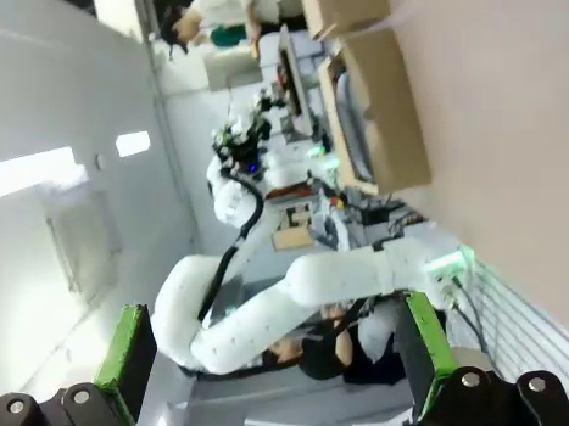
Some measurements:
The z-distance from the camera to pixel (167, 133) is 5.71 metres.
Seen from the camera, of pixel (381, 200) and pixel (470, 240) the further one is pixel (381, 200).
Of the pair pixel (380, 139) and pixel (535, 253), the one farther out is pixel (380, 139).
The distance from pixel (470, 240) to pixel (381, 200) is 2.25 metres.
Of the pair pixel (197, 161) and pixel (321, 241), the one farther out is pixel (197, 161).
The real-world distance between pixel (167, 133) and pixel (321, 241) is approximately 3.00 metres.
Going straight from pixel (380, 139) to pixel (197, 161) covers 5.40 metres.
